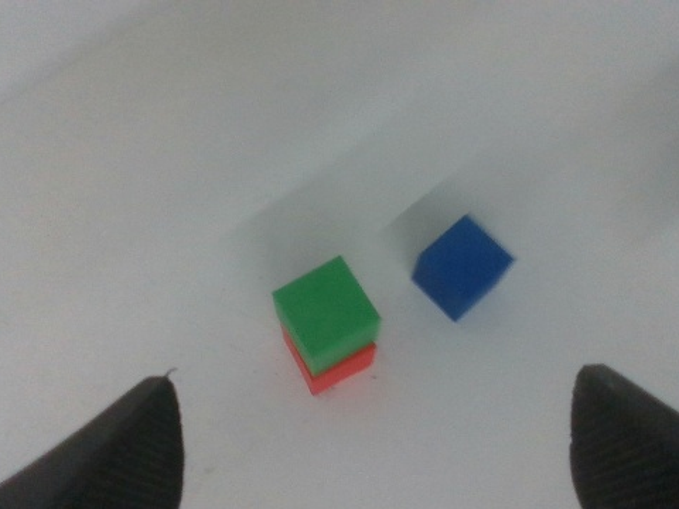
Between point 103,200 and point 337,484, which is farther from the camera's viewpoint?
point 103,200

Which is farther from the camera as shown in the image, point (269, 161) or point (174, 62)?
point (174, 62)

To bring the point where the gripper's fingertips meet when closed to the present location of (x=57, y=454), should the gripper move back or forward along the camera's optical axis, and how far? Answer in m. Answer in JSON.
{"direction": "back", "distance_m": 0.030}

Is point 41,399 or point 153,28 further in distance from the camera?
point 153,28

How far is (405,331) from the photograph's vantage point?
48.8 cm

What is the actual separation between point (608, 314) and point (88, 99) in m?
0.48

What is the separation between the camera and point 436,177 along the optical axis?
1.774ft

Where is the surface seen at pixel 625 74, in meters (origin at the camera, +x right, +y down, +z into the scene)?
(0.260, -0.164, 0.577)

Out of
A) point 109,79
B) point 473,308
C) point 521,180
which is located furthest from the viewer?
point 109,79

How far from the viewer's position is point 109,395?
0.47 m

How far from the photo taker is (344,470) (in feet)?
1.48

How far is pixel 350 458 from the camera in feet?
1.49

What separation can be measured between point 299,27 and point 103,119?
19.6 cm

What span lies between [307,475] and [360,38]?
0.39 meters

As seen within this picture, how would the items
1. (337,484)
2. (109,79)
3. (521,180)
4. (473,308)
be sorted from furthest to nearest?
(109,79)
(521,180)
(473,308)
(337,484)

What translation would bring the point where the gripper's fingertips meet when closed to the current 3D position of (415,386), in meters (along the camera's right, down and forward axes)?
(0.048, 0.069, 0.354)

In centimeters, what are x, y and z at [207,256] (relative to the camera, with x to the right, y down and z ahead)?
(-10.6, 0.2, 51.7)

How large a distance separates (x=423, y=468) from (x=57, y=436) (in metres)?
0.26

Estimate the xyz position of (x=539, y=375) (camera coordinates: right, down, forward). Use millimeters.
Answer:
(150, 90, 474)

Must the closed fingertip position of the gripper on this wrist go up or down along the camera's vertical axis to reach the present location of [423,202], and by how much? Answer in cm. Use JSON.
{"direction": "up", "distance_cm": 7.2}

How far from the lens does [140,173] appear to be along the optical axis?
548 mm

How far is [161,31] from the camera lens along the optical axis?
60.6 centimetres

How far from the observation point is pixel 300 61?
591 millimetres

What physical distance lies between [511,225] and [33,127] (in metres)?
0.42

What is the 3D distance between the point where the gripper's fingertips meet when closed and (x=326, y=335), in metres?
0.26

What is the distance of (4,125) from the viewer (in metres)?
0.57

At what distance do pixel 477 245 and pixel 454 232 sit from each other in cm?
1.9
